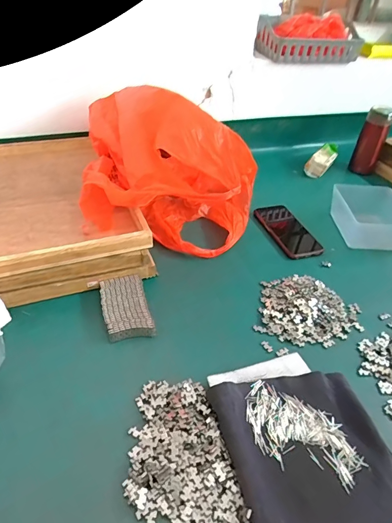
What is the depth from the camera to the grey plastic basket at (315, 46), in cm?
95.6
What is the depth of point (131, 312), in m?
0.542
